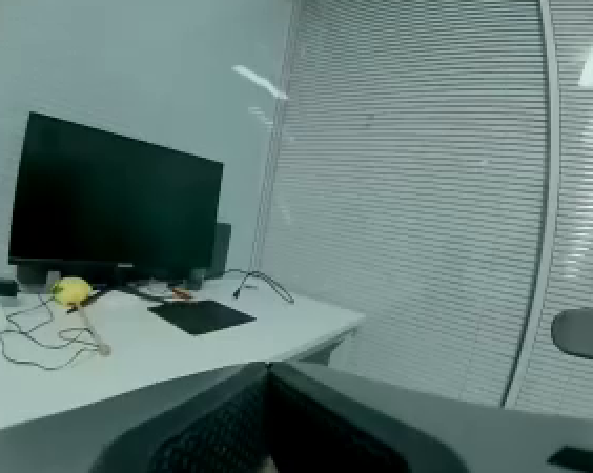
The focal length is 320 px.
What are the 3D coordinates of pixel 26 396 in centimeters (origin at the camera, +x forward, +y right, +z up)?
(33.4, -37.3, -23.6)

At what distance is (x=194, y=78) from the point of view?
1066mm

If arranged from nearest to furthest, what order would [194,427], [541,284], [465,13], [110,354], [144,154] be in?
[194,427] < [110,354] < [144,154] < [541,284] < [465,13]

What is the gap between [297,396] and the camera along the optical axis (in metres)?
0.092

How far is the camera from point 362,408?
0.259 feet

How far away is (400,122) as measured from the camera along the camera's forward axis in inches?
46.99

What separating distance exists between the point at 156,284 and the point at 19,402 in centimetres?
64.7

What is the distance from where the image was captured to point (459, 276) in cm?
106.2

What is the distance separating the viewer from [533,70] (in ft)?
3.022

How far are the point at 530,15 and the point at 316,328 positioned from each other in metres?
1.396

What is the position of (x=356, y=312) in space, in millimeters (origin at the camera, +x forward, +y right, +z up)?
(1254, 240, -304)

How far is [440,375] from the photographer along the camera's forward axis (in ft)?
3.512

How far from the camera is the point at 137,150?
0.776 meters

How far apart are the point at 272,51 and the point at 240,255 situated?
1015 millimetres

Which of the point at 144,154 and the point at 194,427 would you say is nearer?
the point at 194,427

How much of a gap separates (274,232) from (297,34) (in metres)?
1.053

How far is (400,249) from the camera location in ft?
3.868

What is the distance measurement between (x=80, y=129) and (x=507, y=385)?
4.934ft

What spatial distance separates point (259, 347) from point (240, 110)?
1008mm

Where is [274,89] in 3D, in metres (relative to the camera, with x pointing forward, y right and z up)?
(1.464, -0.103, 0.732)

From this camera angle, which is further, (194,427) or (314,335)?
(314,335)

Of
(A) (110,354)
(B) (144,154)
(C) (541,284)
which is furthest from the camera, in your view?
(C) (541,284)

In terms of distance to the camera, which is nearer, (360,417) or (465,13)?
(360,417)
